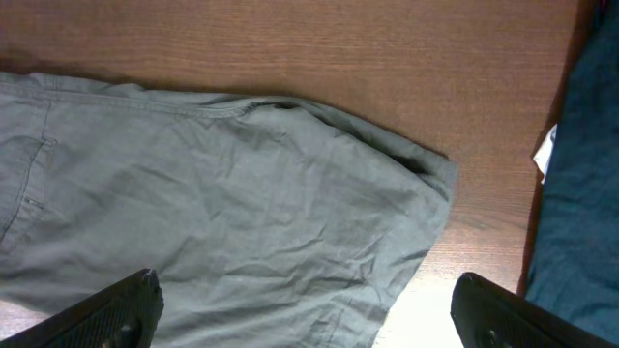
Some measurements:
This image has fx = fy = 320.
how far is the grey garment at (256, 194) away from the gripper tips
Measure in cm. Answer in JSON. -> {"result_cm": 26.8}
